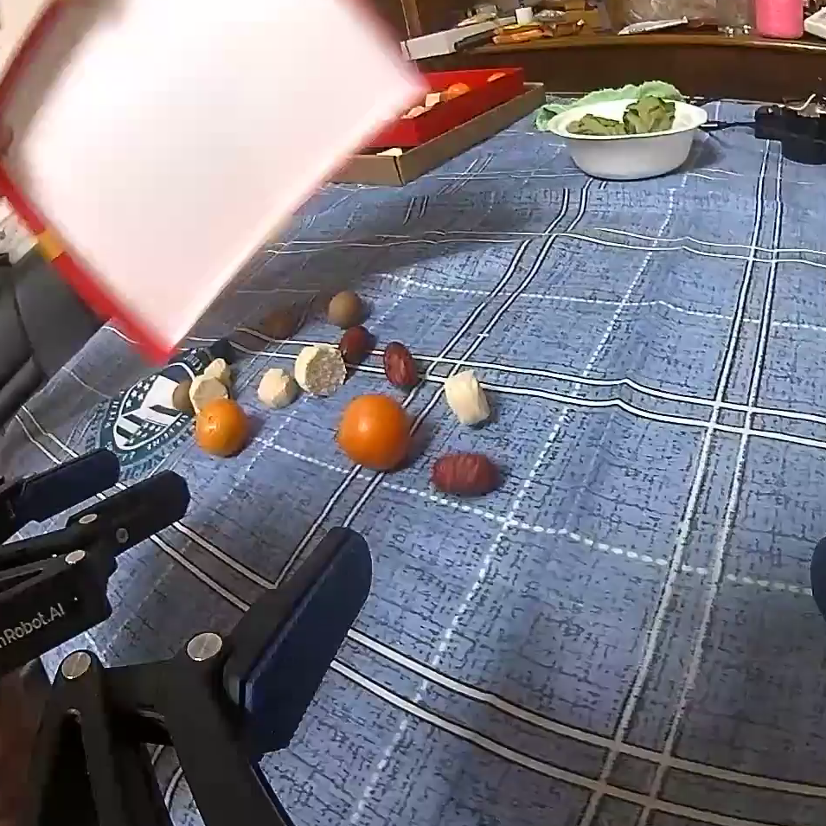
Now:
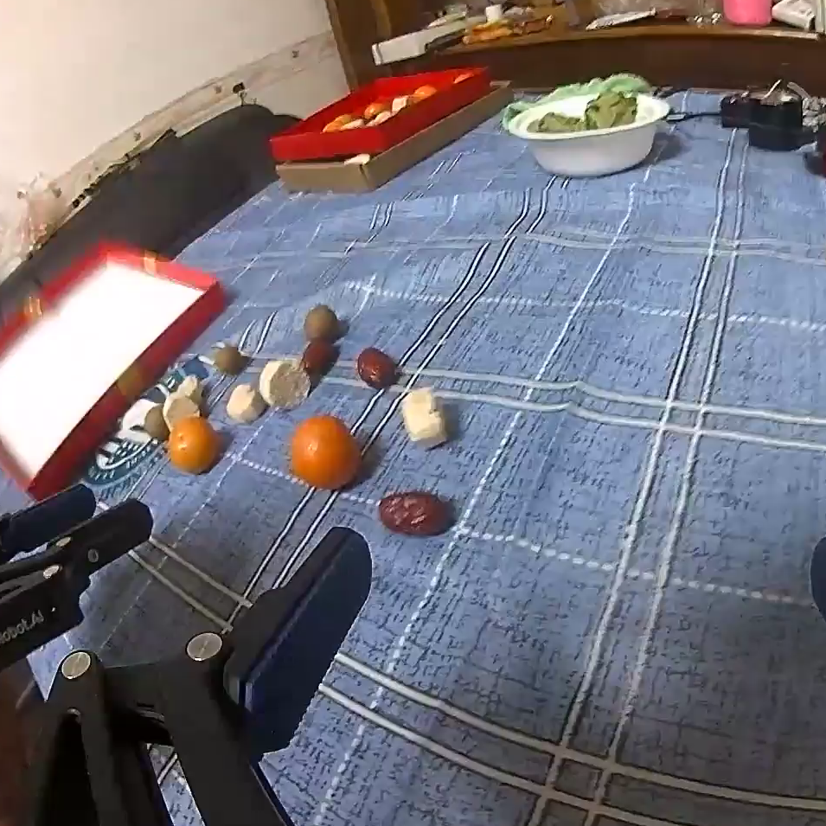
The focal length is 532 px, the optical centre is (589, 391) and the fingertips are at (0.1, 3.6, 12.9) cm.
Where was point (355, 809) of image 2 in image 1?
[396, 807]
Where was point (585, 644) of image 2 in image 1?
[641, 638]
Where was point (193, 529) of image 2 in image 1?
[220, 514]
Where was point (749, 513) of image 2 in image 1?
[799, 512]
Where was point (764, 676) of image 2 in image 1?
[817, 671]
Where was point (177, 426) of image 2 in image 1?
[205, 407]
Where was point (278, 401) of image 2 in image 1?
[314, 387]
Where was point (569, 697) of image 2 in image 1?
[624, 691]
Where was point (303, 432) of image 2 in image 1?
[352, 410]
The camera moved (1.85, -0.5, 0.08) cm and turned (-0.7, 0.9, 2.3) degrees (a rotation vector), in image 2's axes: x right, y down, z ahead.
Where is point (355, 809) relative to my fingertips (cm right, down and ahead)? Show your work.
Match in image 1: (396, 807)
Lens distortion: too large to triangulate
Depth by eye ~ 12.0 cm
Right of the camera ~ -7.6 cm
Down from the camera ~ 13.6 cm
From the fingertips = (right, down, depth) - fingertips = (-7.6, 13.6, 12.0) - (0.1, 3.6, 12.9) = (-7.7, 10.0, -0.9) cm
Between the fingers? no
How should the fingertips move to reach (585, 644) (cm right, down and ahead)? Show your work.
Match in image 1: (641, 638)
Lens distortion: too large to triangulate
Depth by eye ~ 15.9 cm
Right of the camera ~ -0.1 cm
Down from the camera ~ 8.2 cm
From the fingertips = (right, down, depth) - fingertips = (-0.1, 8.2, 15.9) - (0.1, 3.6, 12.9) = (-0.2, 4.6, 3.0) cm
Between the fingers? no
